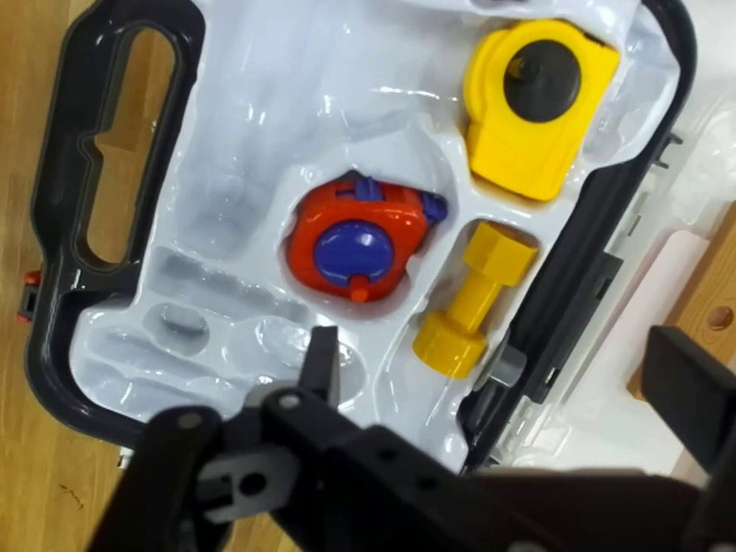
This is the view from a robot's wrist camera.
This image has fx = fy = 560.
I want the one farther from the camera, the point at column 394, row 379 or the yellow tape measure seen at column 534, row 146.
the point at column 394, row 379

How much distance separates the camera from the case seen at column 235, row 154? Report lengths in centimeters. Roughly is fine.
Around 26 cm.

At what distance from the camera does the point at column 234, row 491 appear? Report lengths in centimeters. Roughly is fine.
It's roughly 11 cm from the lens.

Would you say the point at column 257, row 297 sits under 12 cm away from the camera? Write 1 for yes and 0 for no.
0

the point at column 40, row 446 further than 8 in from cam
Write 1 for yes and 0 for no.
1

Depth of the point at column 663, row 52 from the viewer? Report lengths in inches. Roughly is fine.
It's about 8 in away.

